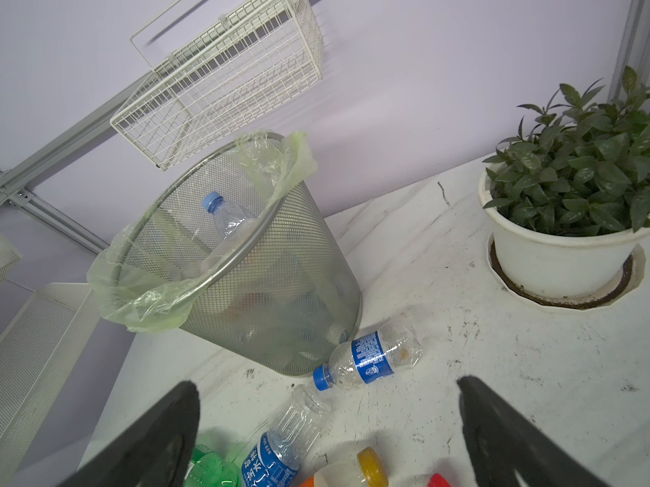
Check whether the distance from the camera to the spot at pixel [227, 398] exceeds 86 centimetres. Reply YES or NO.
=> NO
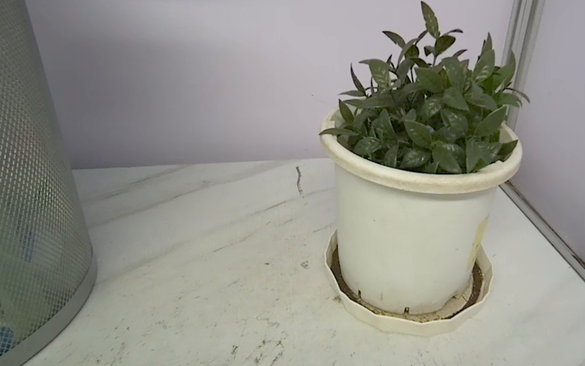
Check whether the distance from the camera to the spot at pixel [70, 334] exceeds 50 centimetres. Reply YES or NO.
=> NO
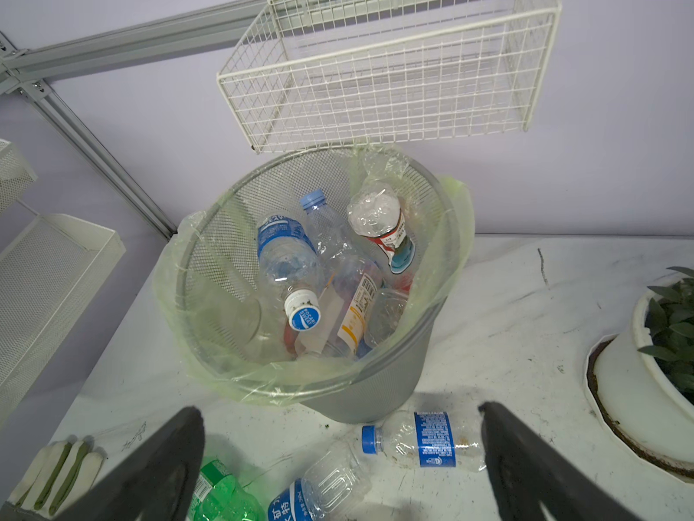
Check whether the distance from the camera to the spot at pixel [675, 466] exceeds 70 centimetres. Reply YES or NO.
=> NO
